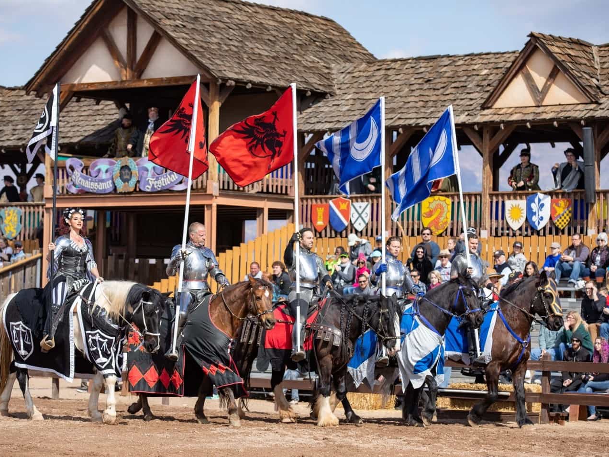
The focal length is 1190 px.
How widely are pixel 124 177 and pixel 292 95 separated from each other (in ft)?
37.2

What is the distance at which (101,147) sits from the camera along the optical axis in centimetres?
3052

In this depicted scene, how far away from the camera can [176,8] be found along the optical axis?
89.9 feet

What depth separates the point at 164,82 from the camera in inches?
1024

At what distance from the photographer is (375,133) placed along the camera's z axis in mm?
16689

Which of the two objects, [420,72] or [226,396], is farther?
[420,72]

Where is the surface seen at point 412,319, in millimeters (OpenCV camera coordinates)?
(1410, 1191, 15640)

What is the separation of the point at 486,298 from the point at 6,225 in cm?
1753

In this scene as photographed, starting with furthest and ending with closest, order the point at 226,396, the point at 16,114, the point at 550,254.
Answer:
the point at 16,114
the point at 550,254
the point at 226,396

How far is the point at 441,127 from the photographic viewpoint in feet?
55.8

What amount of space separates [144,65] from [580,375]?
1328cm

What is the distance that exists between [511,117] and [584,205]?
2.31 meters

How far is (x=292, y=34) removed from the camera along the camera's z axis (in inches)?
1173

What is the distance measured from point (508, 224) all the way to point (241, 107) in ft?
24.9

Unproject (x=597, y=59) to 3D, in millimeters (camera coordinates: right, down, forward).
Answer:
(6141, -3547, 25064)

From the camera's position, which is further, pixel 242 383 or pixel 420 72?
pixel 420 72

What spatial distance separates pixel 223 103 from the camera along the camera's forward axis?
1115 inches

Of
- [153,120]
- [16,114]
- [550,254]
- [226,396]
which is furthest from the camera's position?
[16,114]

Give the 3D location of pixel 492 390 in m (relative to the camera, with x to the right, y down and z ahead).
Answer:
(2.42, 2.09, 15.44)

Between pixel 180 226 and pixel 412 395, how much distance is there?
1686cm

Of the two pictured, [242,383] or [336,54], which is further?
[336,54]

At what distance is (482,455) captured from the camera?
1240 cm

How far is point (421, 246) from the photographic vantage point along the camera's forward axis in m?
22.0
